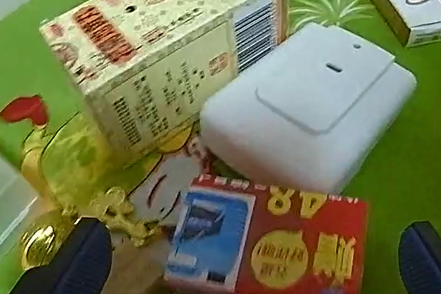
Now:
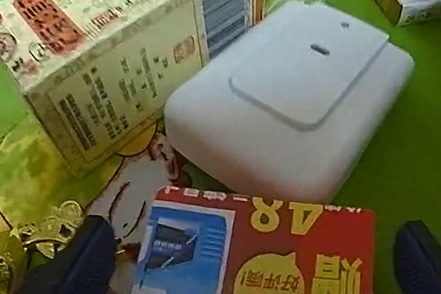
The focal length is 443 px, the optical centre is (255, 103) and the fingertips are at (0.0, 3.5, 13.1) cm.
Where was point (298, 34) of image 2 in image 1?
[316, 53]
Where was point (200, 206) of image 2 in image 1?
[227, 191]
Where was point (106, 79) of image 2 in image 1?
[152, 86]
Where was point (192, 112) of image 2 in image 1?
[223, 117]
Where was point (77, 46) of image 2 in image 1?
[131, 58]
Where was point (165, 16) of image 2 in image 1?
[203, 35]
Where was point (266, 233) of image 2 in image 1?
[279, 215]
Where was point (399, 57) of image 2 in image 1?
[402, 75]
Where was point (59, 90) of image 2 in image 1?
[113, 94]
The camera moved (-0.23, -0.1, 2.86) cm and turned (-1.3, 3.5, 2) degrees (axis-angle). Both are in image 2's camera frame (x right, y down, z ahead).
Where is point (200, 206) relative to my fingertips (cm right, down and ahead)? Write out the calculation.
Same point in image 1: (227, 191)
Lens distortion: small
With the camera's turn undone = (227, 191) rotated by (1.3, -3.5, -2) degrees = (203, 182)
Parallax in y = 182 - 206 = -24 px
Pixels from centre = 182 - 103 = 79 px
Depth = (focal length * move down - pixels from centre * move ahead) / parallax = (443 * (-0.1) - 79 * 2.86) / (-24) = (-44.3 - 225.94) / (-24) = -270.24 / (-24) = 11.3 cm
Right of the camera = (x - centre x) * depth / focal length = (200 - 255) * 11.3 / 443 = -1.4 cm
Down from the camera = (y - centre y) * depth / focal length = (206 - 103) * 11.3 / 443 = 2.6 cm
Offset = (right, down, depth) - fingertips = (-1.4, 2.6, 11.3) - (0.0, 3.5, 13.1) = (-1.4, -0.9, -1.8) cm
Would the fingertips close on that exact spot? maybe
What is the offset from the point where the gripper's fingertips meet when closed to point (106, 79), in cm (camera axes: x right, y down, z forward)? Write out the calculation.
Same point in image 1: (152, 86)
Lens distortion: too large to triangulate
Depth ≈ 13.3 cm
Right of the camera ≈ -4.7 cm
Down from the camera ≈ -0.7 cm
Offset = (right, down, depth) - fingertips = (-4.7, -0.7, 13.3) - (0.0, 3.5, 13.1) = (-4.7, -4.2, 0.2) cm
Would the fingertips close on that exact spot? no
